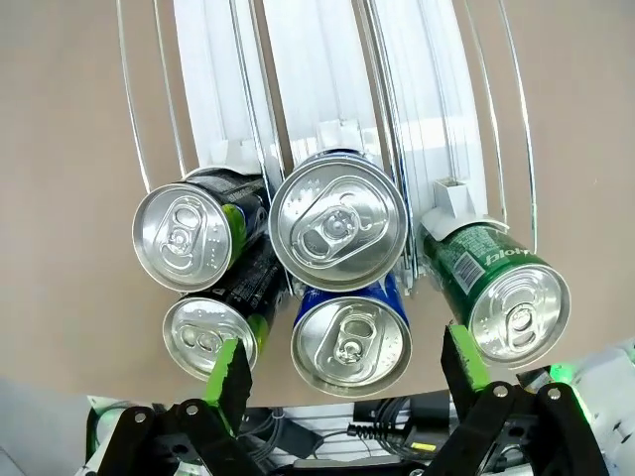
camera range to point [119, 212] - 290mm
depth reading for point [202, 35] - 235mm
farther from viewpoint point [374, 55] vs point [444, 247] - Point [374, 55]
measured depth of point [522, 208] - 257mm
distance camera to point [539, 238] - 263mm
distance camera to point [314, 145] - 253mm
